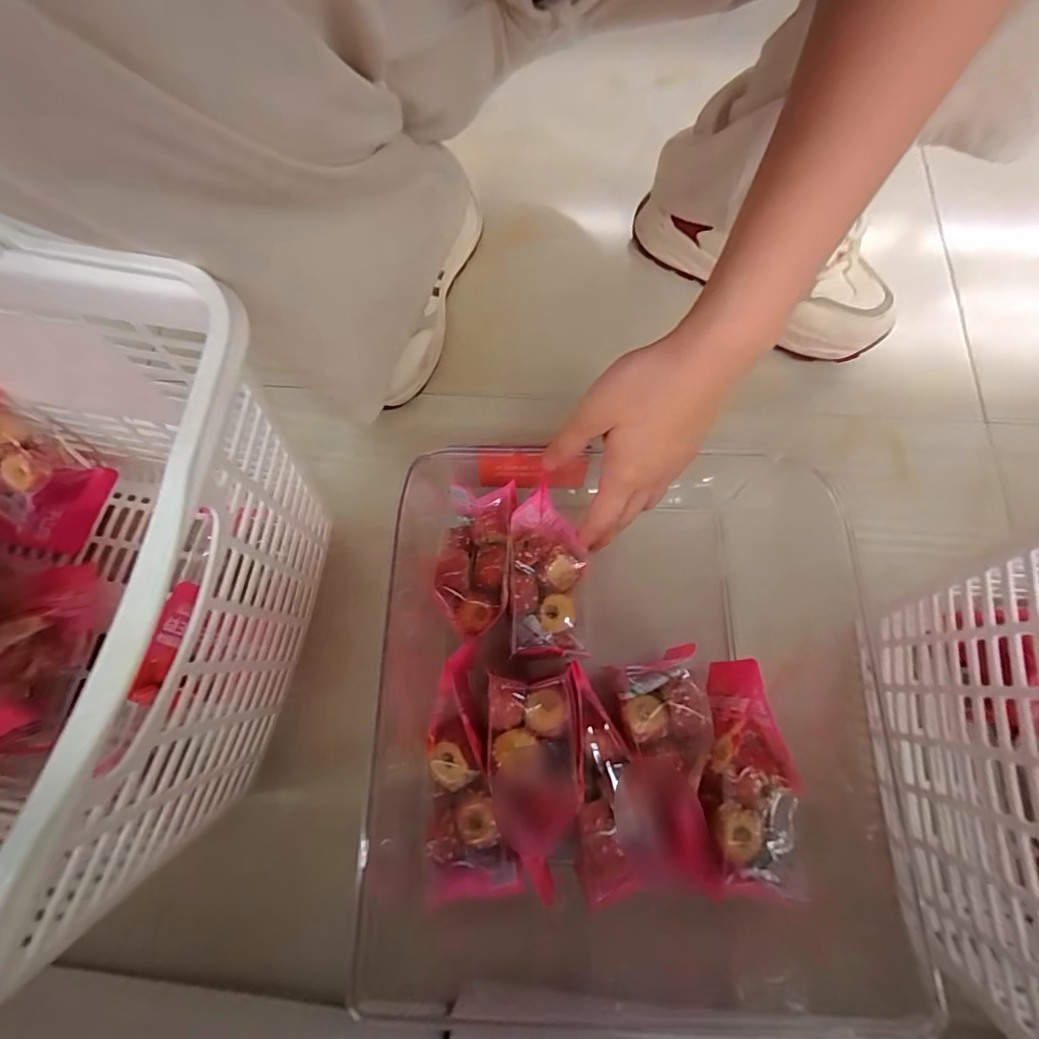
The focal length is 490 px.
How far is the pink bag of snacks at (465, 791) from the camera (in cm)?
30.6
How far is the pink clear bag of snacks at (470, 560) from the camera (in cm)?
35.0
